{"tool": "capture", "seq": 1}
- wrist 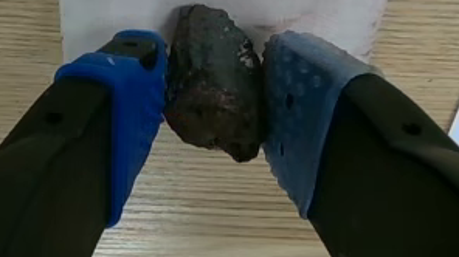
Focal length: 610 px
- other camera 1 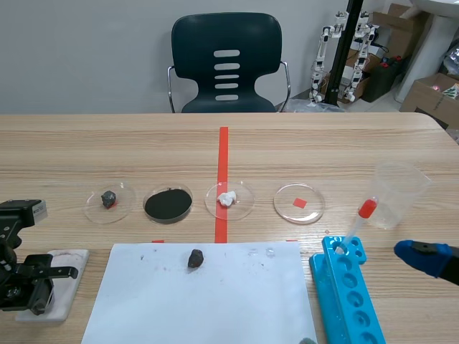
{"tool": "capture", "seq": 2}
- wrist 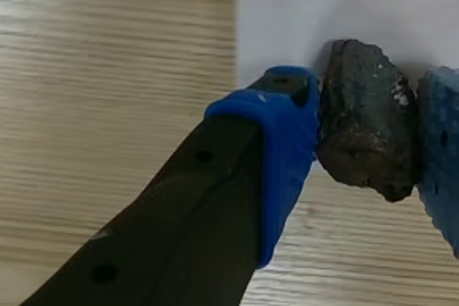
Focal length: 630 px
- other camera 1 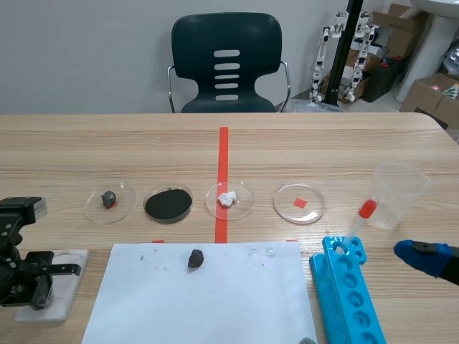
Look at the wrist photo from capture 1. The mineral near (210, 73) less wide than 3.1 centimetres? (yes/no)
yes
